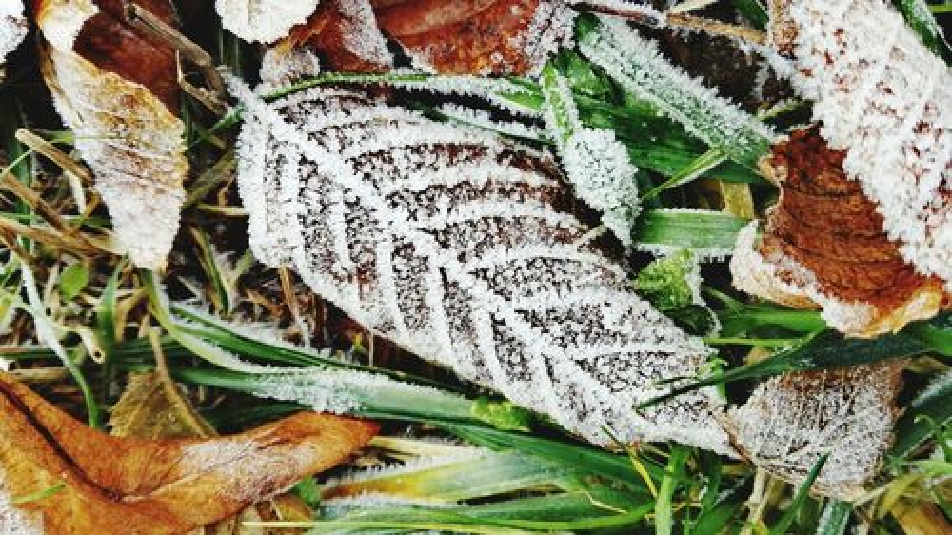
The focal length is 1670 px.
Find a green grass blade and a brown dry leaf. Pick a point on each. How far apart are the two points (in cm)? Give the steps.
Green grass blade: at (810, 358), depth ≈ 23.3 cm
Brown dry leaf: at (831, 248), depth ≈ 22.4 cm
Difference in the image plane ≈ 1.5 cm
Depth difference = 23.3 - 22.4 = 0.9 cm
Distance = sqrt(difference in the image plane^2 + depth difference^2) = sqrt(1.5^2 + 0.9^2) = 1.7 cm
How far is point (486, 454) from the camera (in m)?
0.26
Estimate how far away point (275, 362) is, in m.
0.26
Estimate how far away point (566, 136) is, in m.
0.24
